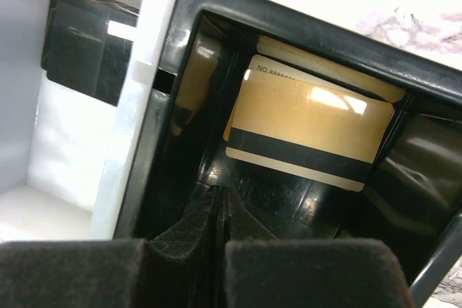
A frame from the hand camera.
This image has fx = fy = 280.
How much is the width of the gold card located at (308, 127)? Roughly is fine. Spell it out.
five centimetres
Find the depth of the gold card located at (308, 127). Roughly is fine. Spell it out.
sixteen centimetres
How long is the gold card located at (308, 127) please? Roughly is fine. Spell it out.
nine centimetres
